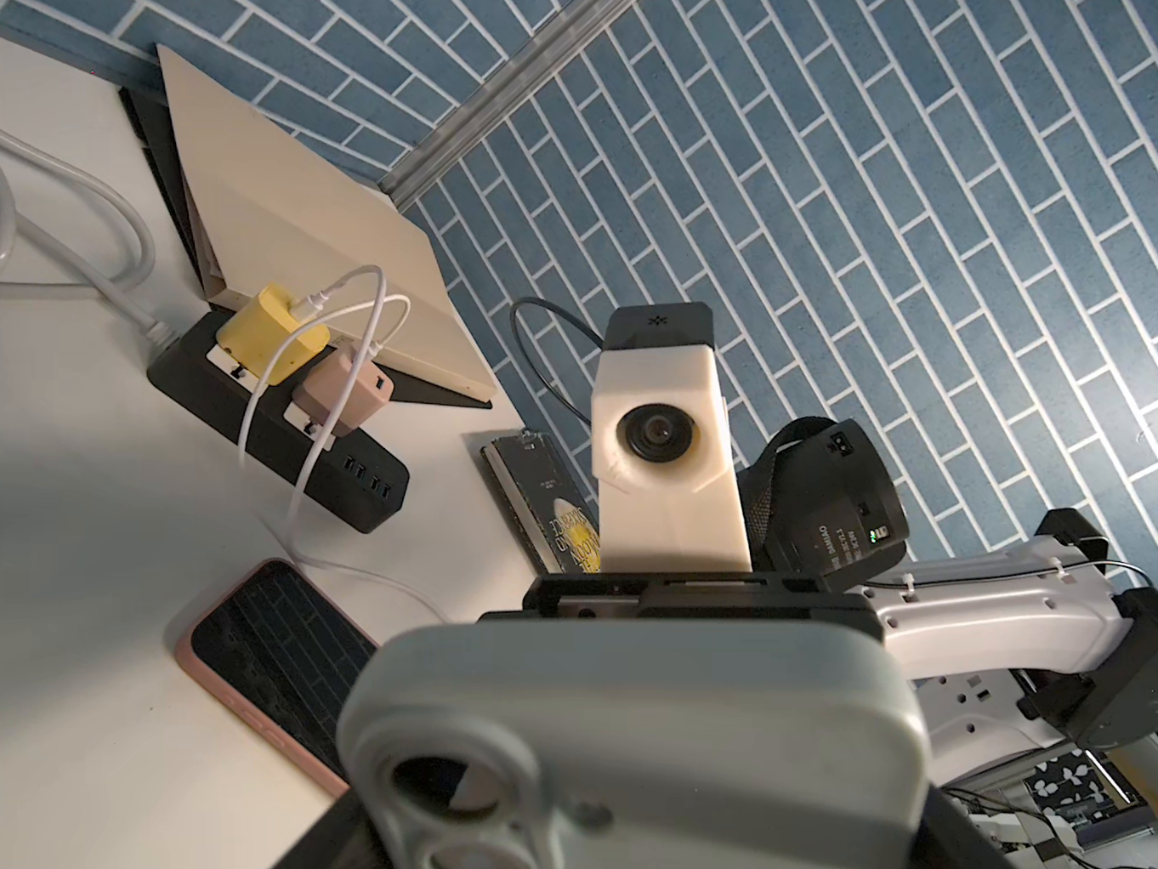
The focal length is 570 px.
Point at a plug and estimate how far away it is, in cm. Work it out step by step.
Location: (251, 334)
Endpoints: (241, 368), (295, 314)
Span in the image = sqrt((295 - 241)**2 + (368 - 314)**2) = 76 px
Real span ~ 4.8 cm
Depth = focal length * real span / span in the image = 570 * 4.8 / 76 = 36.0 cm
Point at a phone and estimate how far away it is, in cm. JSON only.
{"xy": [274, 650], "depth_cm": 30.1}
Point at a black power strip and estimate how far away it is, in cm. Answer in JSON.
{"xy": [359, 476], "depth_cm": 38.7}
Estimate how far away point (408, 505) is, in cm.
46.1
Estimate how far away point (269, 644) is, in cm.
30.0
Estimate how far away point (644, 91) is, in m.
0.715
